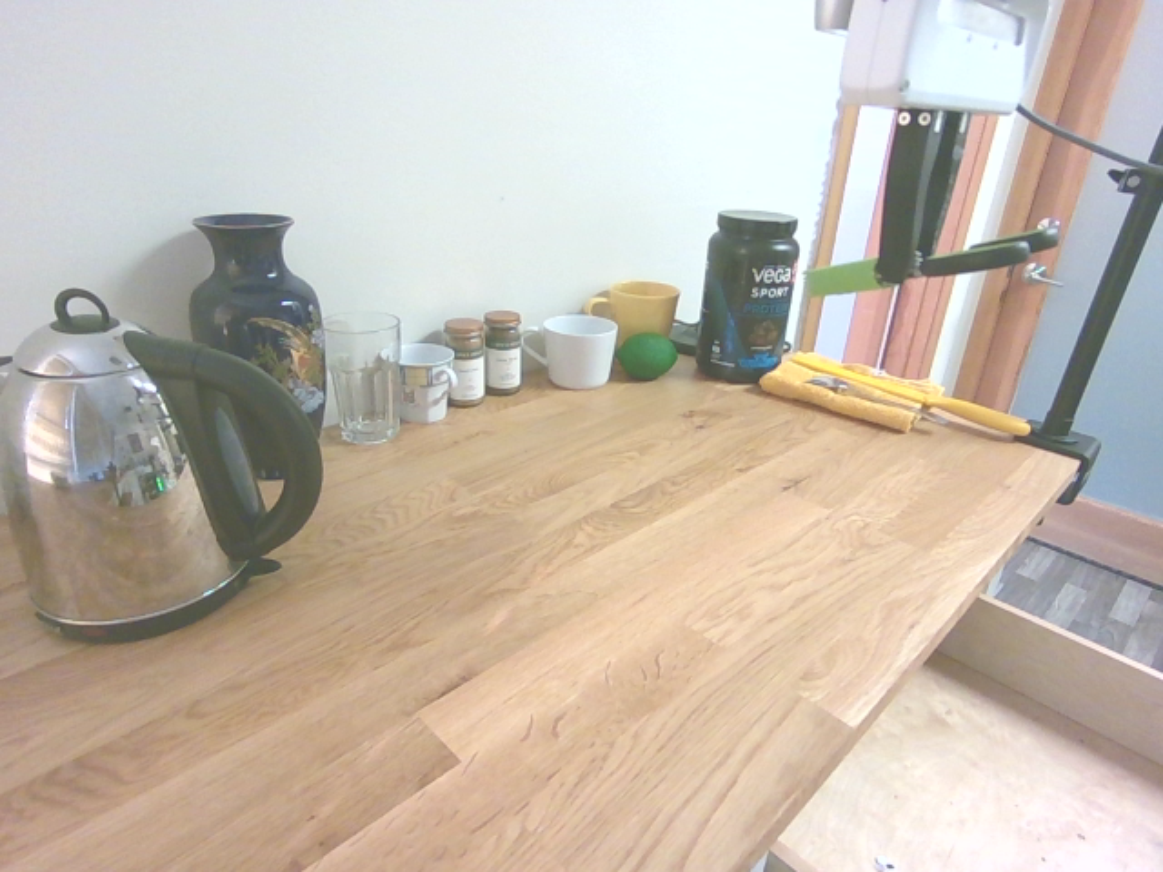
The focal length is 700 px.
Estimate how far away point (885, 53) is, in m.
0.356
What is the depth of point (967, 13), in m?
0.380
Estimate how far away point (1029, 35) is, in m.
0.449
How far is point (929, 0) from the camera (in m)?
0.341
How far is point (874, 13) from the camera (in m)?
0.357
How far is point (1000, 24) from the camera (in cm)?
41.5
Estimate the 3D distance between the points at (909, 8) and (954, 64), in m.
0.057
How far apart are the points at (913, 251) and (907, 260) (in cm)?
0.7
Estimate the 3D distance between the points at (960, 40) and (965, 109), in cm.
4.9
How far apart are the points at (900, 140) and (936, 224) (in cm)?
6.5
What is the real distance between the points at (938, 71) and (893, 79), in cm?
3.6
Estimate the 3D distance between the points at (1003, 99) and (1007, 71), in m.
0.016
